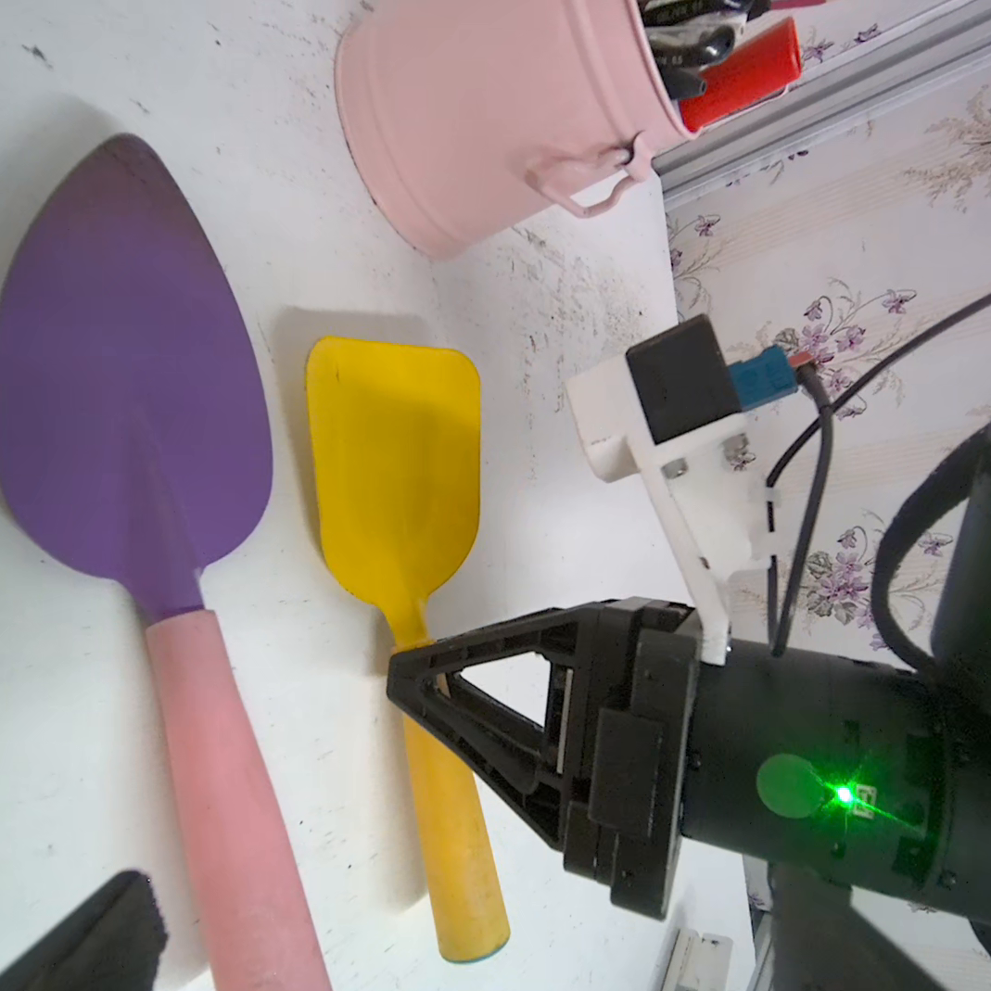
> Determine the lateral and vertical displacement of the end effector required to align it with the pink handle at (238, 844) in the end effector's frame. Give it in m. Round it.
Move the gripper 0.06 m to the left and 0.04 m down.
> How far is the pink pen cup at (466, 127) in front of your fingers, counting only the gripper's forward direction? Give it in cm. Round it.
Still 21 cm.
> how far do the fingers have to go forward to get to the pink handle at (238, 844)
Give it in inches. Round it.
Something like 2 in.
